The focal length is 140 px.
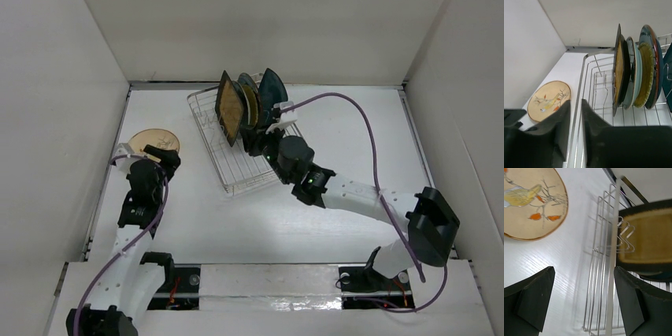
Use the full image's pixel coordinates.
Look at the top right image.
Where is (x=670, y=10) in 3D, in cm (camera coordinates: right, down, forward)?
(26.1, -23.3, 45.0)

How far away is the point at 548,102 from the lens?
1.851 feet

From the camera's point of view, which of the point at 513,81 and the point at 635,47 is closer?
the point at 635,47

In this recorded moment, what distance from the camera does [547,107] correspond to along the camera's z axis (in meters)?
0.546

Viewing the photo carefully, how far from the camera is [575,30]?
2.278 ft

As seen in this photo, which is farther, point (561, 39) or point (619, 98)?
point (561, 39)

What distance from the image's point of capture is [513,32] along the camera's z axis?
1.868 ft

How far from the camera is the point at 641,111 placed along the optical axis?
16.55 inches

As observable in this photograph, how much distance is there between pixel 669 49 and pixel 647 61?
0.385 feet

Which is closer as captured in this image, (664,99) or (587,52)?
(664,99)

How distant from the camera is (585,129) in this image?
0.076 meters

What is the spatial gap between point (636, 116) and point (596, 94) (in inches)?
6.44

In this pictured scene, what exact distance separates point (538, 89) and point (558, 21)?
0.355 m

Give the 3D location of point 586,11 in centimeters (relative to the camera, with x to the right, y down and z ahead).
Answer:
(-0.7, -30.5, 58.3)

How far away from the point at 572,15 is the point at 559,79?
301 millimetres

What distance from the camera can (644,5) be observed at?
0.471 m

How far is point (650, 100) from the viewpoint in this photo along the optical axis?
1.044ft
